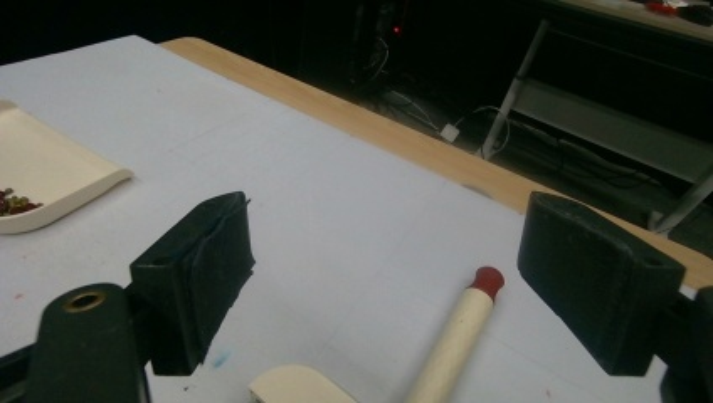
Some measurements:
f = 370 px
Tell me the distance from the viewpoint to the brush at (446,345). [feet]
0.7 ft.

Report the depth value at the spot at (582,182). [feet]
5.4 ft.

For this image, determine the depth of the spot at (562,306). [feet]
0.3 ft.

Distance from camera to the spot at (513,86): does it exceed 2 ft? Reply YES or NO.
YES.

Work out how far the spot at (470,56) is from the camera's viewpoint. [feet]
5.3 ft.

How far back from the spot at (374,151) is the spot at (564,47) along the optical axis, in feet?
3.0 ft.

